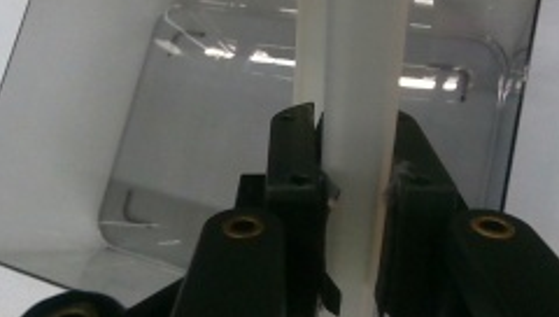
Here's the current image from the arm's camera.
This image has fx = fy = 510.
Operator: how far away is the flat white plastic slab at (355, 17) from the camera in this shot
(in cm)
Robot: 6.7
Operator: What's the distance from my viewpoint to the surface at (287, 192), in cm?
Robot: 7.8
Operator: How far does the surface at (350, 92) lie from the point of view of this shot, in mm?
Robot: 72
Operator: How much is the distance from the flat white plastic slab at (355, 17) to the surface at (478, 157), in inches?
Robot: 8.5
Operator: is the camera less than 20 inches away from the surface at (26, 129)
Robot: Yes.
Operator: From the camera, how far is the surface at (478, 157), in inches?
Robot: 10.3
